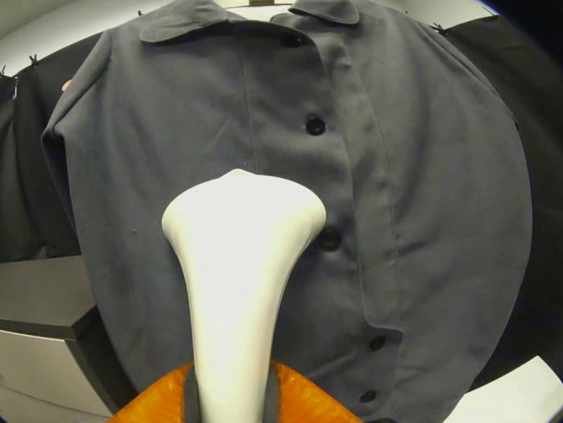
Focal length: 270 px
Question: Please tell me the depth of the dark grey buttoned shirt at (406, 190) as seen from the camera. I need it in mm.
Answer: about 200 mm

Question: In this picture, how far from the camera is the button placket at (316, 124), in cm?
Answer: about 19.5 cm

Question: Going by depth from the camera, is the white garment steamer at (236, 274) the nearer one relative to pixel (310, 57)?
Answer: yes

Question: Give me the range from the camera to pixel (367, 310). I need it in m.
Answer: about 0.191 m

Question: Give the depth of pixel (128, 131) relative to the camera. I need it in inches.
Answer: about 7.4 in

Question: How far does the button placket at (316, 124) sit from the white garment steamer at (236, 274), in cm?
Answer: about 13.9 cm

